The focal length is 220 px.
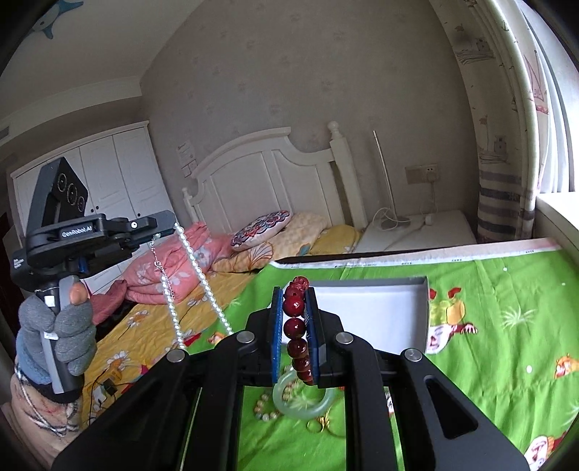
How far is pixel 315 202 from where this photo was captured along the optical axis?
127.9 cm

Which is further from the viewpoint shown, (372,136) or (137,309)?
(137,309)

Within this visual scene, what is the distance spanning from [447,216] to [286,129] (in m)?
0.971

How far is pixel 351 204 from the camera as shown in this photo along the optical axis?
115.7 centimetres

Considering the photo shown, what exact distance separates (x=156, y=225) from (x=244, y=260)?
0.968 metres

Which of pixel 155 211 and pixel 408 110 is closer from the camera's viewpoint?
pixel 408 110

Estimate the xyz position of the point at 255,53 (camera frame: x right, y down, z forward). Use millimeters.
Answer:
(-228, -1184, 1038)

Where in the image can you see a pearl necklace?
(203, 283)

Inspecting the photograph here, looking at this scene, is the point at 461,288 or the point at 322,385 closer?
the point at 322,385

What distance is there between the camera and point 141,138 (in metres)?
1.850

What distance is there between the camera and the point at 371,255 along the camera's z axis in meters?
0.537

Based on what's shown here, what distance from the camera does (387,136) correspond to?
3.086ft

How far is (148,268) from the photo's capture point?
1.037 m

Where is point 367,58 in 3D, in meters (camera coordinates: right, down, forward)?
(0.375, -0.898, 0.786)

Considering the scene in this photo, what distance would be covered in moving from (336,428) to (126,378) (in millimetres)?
793

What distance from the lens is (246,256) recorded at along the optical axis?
3.688ft

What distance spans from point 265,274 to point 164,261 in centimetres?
74.3

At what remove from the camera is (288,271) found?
61.1cm
